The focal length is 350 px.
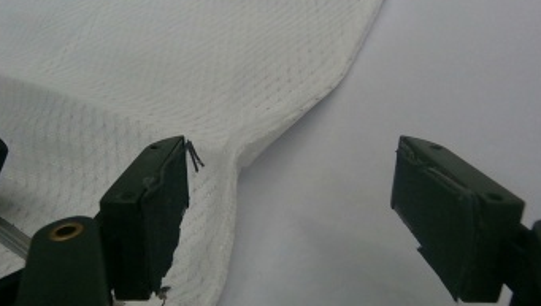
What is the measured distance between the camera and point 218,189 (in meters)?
0.163

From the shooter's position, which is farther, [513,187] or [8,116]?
[8,116]

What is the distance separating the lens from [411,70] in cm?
19.1

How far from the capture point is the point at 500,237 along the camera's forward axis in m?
0.070

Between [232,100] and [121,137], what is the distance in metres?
0.063

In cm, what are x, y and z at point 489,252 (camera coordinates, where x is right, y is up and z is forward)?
(4.4, -2.0, 7.1)

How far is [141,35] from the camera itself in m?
0.231

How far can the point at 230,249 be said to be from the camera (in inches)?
5.86

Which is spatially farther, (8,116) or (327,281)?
(8,116)

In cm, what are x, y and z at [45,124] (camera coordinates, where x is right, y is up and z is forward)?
(-13.1, 1.7, 19.5)

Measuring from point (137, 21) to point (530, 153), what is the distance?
247mm

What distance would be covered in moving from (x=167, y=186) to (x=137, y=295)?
2.5 cm

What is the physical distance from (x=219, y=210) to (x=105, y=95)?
0.108 metres

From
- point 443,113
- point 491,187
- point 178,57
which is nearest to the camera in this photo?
point 491,187

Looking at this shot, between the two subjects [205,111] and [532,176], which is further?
[205,111]

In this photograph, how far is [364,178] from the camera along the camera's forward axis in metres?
0.162

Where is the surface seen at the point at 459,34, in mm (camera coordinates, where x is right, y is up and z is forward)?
(110, 70, 201)

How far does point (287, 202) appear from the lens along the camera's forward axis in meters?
0.161

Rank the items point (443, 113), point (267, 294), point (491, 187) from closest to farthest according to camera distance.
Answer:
point (491, 187) < point (267, 294) < point (443, 113)

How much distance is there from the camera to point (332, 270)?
14.3 cm

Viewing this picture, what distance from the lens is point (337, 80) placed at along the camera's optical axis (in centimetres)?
19.2

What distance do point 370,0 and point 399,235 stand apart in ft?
0.501
